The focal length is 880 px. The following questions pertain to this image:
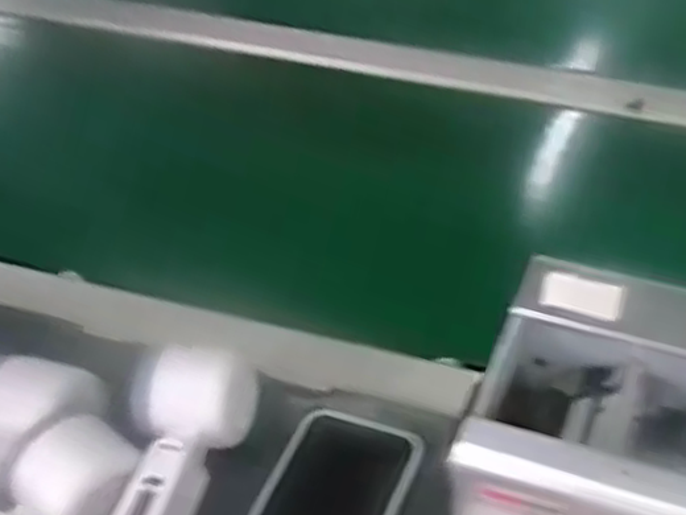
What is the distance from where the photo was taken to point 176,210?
3.329 feet

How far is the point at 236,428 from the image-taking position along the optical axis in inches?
20.31

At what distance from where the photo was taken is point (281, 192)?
1116 millimetres

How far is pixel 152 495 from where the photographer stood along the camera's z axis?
1.525ft

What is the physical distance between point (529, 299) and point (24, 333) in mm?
391

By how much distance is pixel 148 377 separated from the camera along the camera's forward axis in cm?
49.9

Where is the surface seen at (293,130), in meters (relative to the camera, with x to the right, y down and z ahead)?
(-0.055, -0.154, 1.114)

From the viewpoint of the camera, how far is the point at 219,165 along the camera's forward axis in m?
1.055

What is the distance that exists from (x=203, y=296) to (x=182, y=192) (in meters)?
0.125

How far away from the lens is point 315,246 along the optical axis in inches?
45.67

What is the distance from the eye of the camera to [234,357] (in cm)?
51.2

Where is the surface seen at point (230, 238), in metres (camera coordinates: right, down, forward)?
(-0.127, -0.021, 1.078)

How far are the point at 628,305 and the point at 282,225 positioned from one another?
76.5 centimetres

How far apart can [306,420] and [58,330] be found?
0.771 ft

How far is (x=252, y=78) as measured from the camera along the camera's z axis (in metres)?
1.055

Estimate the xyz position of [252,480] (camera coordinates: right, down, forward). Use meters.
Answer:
(-0.048, 0.124, 0.499)
